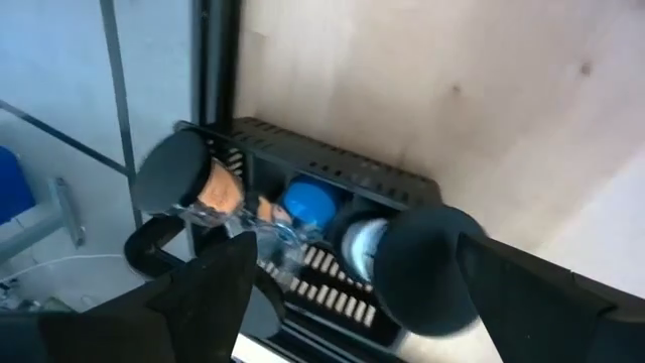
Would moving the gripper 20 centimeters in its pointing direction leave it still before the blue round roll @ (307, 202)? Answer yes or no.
no
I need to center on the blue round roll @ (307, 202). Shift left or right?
left
